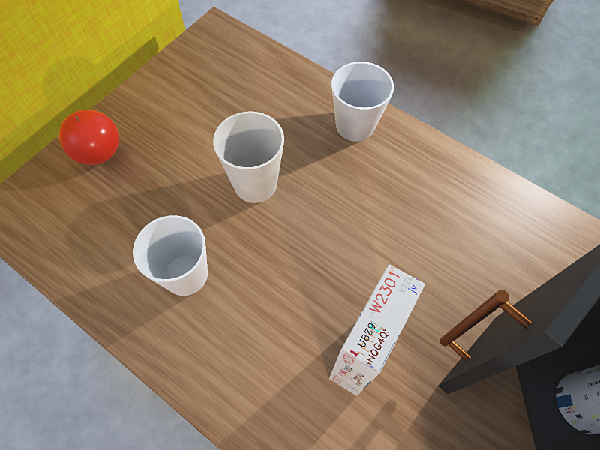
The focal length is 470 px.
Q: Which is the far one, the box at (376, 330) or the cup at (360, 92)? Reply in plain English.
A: Looking at the box at (376, 330) and the cup at (360, 92), the one further back is the cup.
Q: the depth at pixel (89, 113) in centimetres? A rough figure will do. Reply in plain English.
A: Pixel (89, 113) sits 66 cm from the camera.
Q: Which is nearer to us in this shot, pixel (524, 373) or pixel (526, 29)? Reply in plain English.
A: Between pixel (524, 373) and pixel (526, 29), the lens is nearest to pixel (524, 373).
